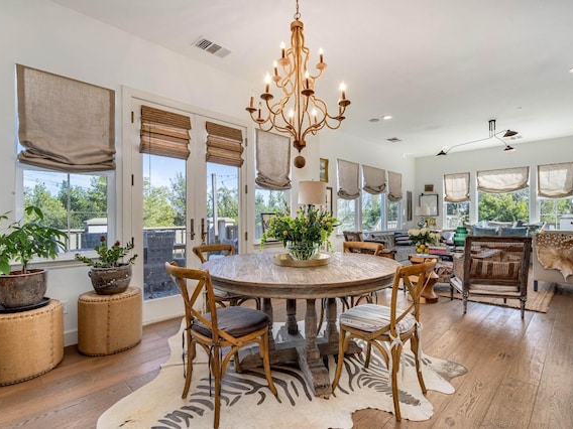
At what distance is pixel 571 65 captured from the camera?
3453 millimetres

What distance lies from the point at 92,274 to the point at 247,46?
2.61m

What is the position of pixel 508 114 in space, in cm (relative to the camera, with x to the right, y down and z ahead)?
(380, -171, 510)

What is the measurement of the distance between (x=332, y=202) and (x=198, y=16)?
4.00 meters

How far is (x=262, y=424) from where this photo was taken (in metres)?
1.64

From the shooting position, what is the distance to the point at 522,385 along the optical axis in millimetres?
1970

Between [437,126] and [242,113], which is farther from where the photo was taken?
[437,126]

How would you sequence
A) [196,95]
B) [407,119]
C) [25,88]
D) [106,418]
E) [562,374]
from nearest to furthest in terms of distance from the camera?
[106,418] → [562,374] → [25,88] → [196,95] → [407,119]

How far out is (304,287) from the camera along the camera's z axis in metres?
1.66

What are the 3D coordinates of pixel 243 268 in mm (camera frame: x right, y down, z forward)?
(-285, 362, 2065)

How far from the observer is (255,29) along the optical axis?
289 centimetres

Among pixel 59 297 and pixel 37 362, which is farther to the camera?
pixel 59 297

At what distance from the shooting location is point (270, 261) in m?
2.39

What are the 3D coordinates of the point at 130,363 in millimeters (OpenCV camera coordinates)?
(-1188, 1138, 2380)

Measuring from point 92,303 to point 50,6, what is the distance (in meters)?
2.51

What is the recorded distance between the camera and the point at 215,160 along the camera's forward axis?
3696 mm

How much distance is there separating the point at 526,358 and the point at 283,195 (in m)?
3.35

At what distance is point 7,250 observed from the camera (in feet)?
6.91

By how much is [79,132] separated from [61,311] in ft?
4.93

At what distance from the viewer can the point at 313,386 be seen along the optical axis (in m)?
1.92

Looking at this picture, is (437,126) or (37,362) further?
(437,126)

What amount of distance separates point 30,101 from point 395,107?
4.58 metres

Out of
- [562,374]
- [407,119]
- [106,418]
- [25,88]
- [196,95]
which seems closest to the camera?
[106,418]
